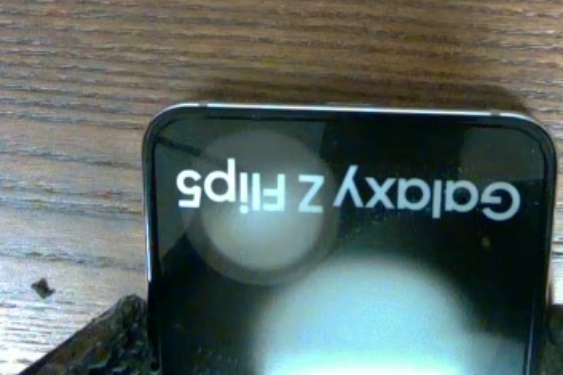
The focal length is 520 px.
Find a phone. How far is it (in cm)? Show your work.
Location: (350, 221)
Opposite edges: (149, 266), (547, 266)
Size in the image = 547 - 149 = 398 px
Actual size ~ 6.6 cm
Distance from the camera = focal length * actual size / size in the image = 520 * 6.6 / 398 = 8.6 cm
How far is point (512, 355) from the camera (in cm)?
8.7
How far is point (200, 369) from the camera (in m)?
0.09
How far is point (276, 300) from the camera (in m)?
0.09
